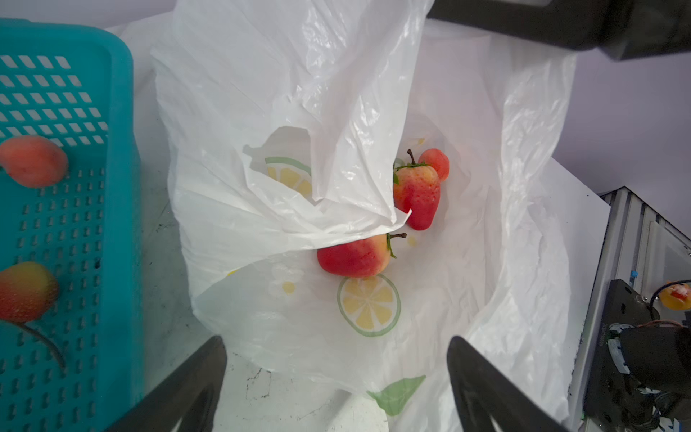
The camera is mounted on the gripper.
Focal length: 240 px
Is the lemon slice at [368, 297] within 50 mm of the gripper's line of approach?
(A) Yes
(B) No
B
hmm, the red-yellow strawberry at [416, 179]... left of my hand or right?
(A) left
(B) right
B
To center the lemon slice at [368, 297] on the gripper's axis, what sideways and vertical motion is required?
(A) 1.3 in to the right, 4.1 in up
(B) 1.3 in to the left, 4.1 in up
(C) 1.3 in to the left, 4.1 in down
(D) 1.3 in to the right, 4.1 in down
D
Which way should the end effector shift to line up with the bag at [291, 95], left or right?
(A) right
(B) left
B
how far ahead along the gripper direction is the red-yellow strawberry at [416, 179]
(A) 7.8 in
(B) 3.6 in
A
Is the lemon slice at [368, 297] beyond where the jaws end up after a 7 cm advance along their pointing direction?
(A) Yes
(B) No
A
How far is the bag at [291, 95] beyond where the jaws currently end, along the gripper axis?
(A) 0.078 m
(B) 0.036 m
A
